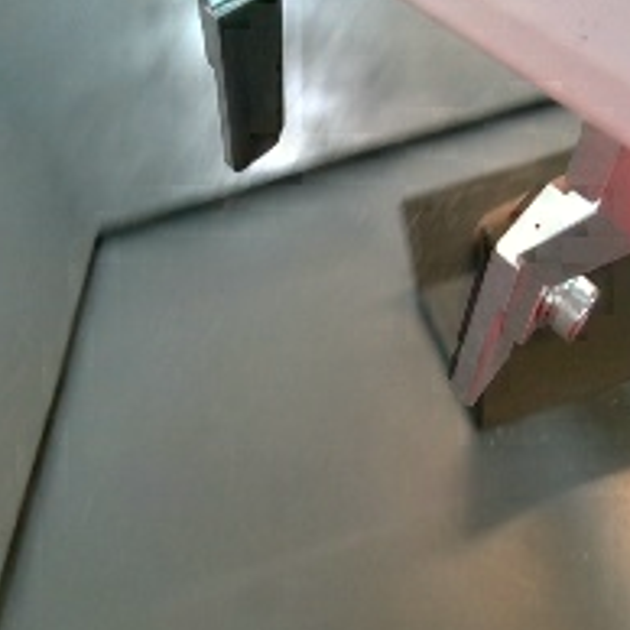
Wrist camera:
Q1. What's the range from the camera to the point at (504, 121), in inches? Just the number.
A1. 16.3

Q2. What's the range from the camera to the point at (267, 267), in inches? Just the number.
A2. 13.2

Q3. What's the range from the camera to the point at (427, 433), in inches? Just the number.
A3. 8.9

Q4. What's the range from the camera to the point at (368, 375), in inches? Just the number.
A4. 10.1

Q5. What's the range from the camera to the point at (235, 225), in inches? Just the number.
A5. 14.9

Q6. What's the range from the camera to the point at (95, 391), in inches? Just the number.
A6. 11.2

